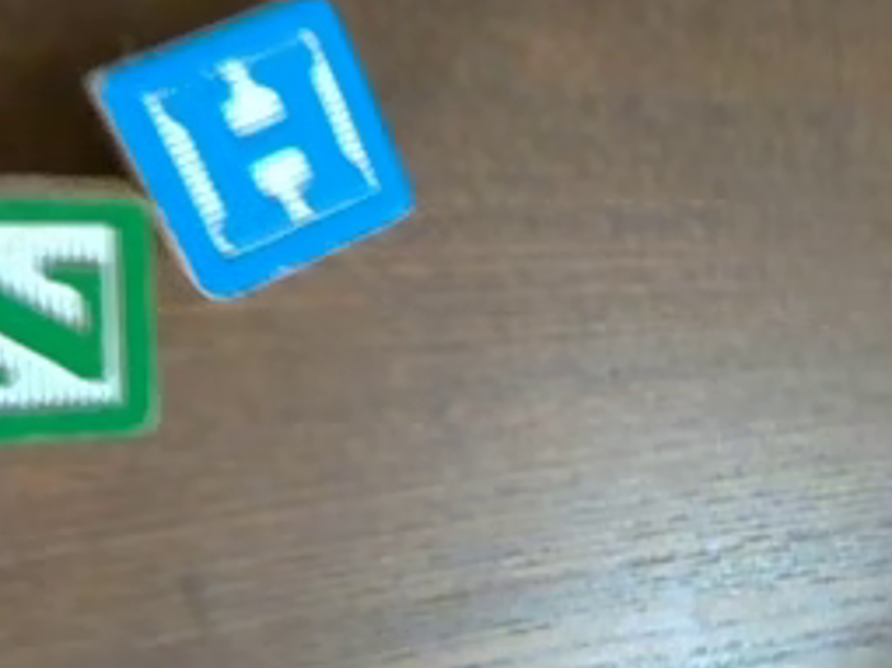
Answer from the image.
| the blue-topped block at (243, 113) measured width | 2.9 cm |
